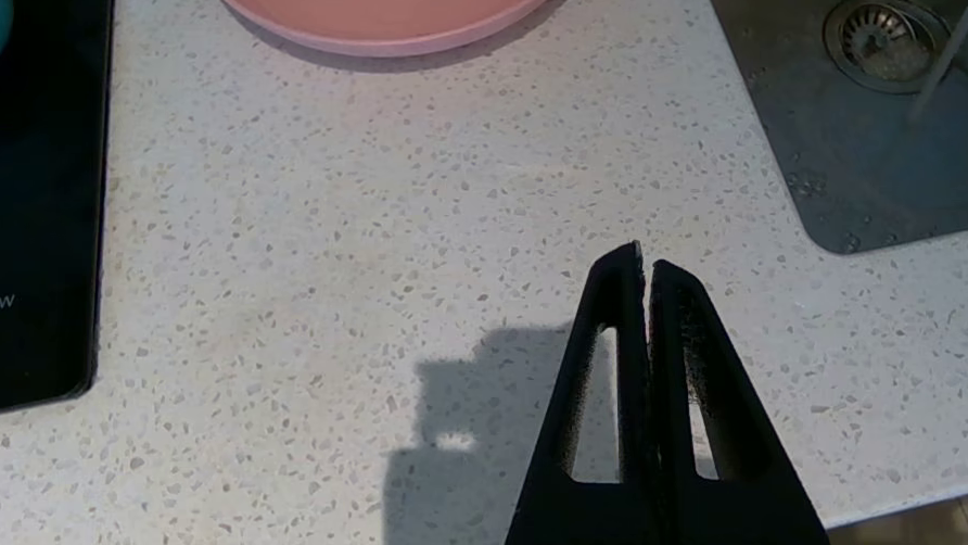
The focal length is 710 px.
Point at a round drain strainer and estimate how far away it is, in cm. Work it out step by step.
Position in the image: (884, 34)
Endpoints: (831, 11), (930, 66)
Span in the image = sqrt((930 - 831)^2 + (66 - 11)^2) = 113 px
Actual span: about 10.1 cm
Depth = focal length * actual span / span in the image = 710 * 10.1 / 113 = 63.5 cm
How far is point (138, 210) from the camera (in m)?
0.29
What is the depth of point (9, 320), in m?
0.27
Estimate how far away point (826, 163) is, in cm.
57.9
